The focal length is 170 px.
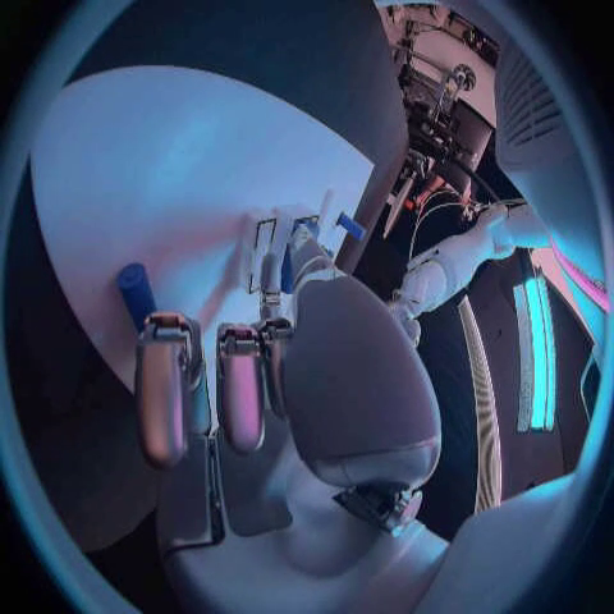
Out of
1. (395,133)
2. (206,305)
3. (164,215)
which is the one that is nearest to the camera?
(164,215)

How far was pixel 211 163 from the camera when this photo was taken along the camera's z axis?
0.230 ft

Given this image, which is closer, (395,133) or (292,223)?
(292,223)

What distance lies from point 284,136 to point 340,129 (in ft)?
0.270

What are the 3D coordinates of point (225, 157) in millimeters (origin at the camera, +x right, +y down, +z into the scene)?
(-42, -65, 75)

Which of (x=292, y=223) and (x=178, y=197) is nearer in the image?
(x=178, y=197)

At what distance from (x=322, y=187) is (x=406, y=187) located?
5.347ft

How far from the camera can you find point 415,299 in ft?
1.109

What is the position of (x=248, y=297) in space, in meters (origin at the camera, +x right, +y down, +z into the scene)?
(-0.054, -0.007, 0.167)

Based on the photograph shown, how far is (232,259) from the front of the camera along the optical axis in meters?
0.121

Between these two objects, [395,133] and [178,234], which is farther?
[395,133]

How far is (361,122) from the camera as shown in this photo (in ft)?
0.512

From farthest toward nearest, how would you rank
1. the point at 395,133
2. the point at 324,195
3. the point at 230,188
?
1. the point at 395,133
2. the point at 324,195
3. the point at 230,188

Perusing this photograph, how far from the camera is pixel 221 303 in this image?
13.6 centimetres

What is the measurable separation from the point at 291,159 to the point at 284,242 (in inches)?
2.14

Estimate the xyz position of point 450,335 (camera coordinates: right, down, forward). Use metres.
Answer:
(1.791, 0.284, 1.611)

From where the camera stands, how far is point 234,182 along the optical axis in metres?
0.088

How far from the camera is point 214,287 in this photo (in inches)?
4.72

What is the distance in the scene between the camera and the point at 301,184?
5.53 inches

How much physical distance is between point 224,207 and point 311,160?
0.289 feet

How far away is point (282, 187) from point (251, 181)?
3.3cm

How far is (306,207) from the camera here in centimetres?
16.6
